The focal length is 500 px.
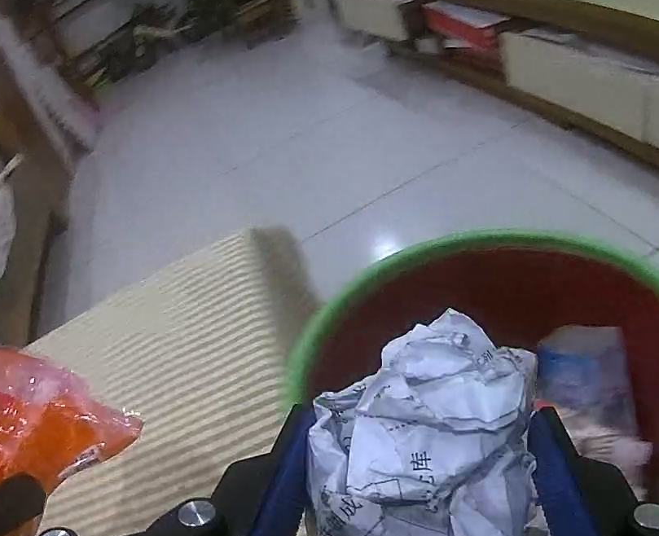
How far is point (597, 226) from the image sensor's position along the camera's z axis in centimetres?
92.8

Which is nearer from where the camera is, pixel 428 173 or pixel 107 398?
pixel 107 398

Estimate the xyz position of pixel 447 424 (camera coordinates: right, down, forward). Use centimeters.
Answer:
(2.3, 3.2, 9.7)

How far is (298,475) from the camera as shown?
9.9 cm

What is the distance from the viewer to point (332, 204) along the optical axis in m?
1.306

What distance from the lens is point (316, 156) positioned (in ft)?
5.060

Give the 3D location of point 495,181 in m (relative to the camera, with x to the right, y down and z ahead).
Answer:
(0.394, -0.213, 1.149)

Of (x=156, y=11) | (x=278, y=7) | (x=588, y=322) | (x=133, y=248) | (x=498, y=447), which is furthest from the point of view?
(x=156, y=11)

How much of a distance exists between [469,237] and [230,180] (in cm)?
140.4

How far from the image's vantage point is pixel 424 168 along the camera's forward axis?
1.289 m

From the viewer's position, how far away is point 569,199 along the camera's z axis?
1.014 metres

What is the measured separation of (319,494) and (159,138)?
7.981ft

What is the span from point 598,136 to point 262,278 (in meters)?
1.092

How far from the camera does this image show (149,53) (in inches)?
155.18

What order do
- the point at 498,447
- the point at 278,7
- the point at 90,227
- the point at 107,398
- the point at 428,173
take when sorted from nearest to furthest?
the point at 498,447, the point at 107,398, the point at 428,173, the point at 90,227, the point at 278,7

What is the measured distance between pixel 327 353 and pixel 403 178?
3.411 ft

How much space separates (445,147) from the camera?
4.378 feet

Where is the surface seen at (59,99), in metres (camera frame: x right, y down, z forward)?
(-1.683, -1.020, 2.630)

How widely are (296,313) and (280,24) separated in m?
2.945

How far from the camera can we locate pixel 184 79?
118.78 inches

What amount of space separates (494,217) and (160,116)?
212.0 centimetres

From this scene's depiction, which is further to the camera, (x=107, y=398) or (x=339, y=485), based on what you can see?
(x=107, y=398)

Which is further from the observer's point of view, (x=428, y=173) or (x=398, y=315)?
(x=428, y=173)
